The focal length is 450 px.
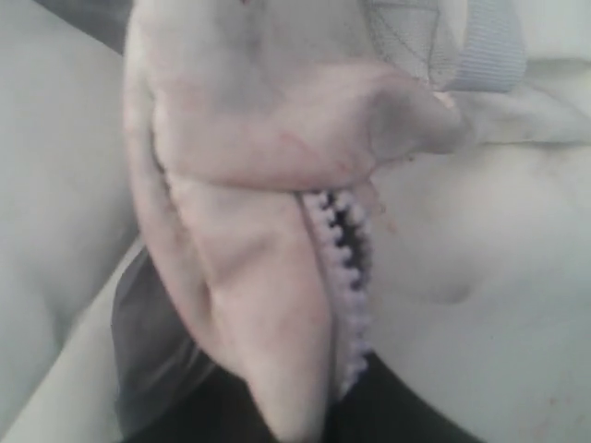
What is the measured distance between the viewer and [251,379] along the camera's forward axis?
7.4 cm

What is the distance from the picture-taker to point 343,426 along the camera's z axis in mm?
64

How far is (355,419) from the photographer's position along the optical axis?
0.066 metres

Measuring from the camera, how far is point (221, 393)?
0.236ft

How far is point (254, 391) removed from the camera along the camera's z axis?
0.072 meters

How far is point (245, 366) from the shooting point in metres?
0.075

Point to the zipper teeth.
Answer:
(350,268)

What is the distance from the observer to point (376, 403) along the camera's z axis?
7.1 cm
